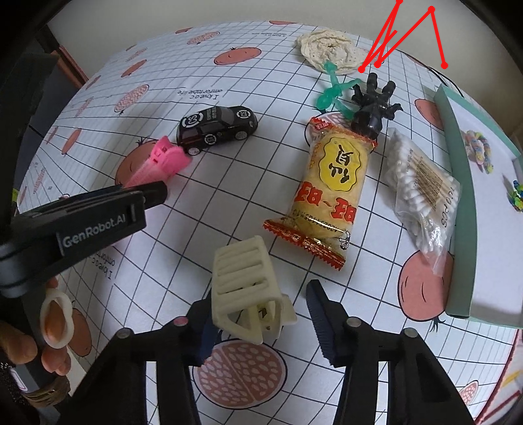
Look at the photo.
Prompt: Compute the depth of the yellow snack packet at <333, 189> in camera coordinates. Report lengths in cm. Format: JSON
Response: {"answer_cm": 11.6}

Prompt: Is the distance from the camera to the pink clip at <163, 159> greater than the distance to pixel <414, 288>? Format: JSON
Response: {"answer": true}

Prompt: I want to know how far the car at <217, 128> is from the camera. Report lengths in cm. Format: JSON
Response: {"answer_cm": 14.5}

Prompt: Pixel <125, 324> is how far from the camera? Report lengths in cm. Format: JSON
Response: {"answer_cm": 13.2}

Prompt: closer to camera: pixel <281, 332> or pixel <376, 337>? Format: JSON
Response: {"answer": "pixel <376, 337>"}

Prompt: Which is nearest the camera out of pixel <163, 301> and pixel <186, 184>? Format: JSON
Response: {"answer": "pixel <163, 301>"}

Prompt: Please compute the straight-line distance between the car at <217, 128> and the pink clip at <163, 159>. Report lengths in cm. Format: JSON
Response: {"answer_cm": 5.0}

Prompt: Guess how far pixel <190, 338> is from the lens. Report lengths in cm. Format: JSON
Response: {"answer_cm": 6.8}

